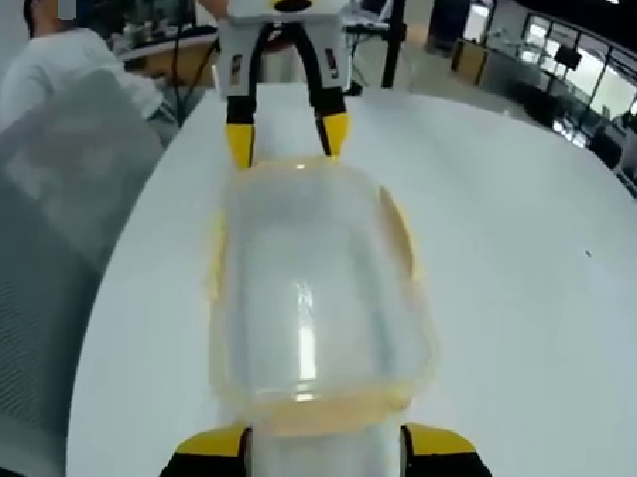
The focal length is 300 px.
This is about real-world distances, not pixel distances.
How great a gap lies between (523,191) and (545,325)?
0.25 meters

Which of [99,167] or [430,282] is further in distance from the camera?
[99,167]

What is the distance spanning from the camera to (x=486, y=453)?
146mm

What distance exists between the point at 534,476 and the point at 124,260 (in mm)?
414

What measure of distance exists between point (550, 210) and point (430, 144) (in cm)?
21.9

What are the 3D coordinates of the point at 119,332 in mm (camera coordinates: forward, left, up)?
(201, 168, -71)

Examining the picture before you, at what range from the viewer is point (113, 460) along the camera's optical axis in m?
0.13

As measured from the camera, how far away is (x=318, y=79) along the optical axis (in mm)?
218

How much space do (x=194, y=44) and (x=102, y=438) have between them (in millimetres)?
2050

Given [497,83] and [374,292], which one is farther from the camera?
[497,83]

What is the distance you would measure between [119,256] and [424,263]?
0.986 ft

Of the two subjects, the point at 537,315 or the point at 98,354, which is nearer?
the point at 98,354

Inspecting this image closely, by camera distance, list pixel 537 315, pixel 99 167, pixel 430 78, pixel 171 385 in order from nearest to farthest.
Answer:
pixel 171 385
pixel 537 315
pixel 99 167
pixel 430 78

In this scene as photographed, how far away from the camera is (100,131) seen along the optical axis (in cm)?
28.8

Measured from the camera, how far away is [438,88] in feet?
10.79

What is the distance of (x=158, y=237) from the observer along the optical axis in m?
0.27

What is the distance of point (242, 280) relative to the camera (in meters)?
0.24

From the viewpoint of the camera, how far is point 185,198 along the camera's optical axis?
0.32 meters

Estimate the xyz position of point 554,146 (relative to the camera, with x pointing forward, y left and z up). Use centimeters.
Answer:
(60.2, -63.2, 28.6)

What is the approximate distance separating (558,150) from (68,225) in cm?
99.2

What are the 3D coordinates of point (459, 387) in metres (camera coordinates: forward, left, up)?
(0.184, -0.106, -0.108)

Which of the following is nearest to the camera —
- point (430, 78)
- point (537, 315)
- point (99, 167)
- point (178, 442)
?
point (178, 442)

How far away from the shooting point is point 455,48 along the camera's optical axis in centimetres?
397.7
